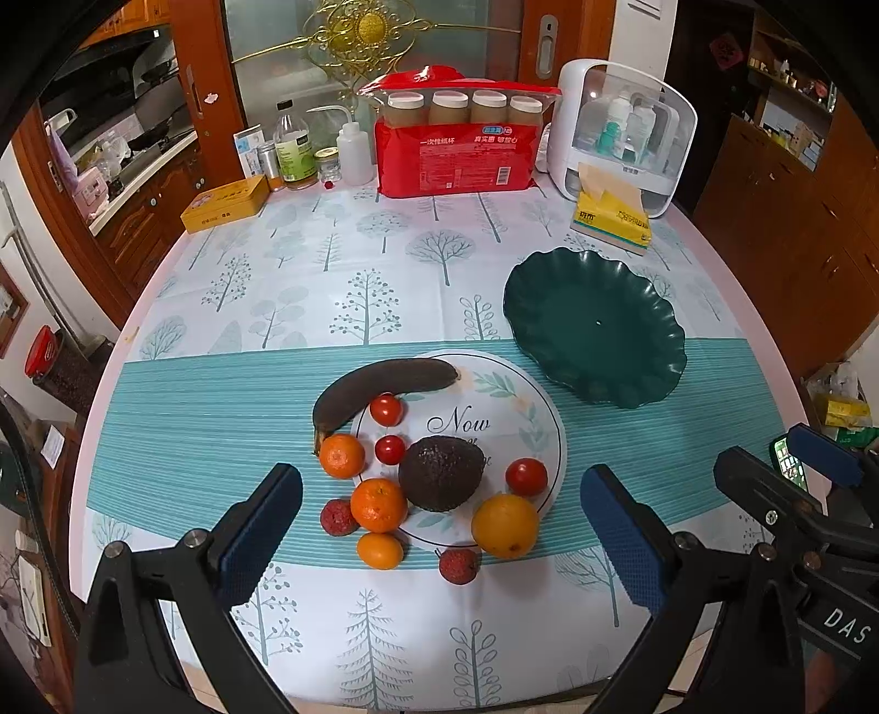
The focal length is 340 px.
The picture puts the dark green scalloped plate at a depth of 15 inches.
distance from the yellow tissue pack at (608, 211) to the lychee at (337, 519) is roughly 22 inches
